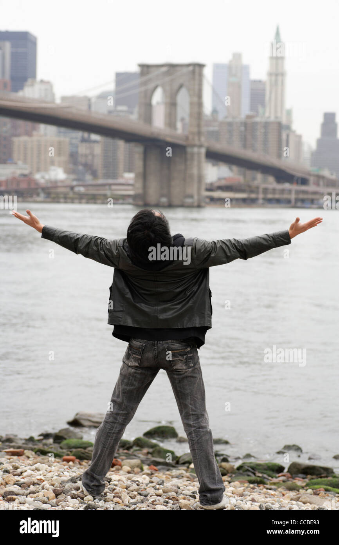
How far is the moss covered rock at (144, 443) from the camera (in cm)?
590.2
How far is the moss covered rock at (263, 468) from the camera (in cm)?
534.4
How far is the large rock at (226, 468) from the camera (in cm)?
508.2
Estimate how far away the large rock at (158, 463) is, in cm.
524.2
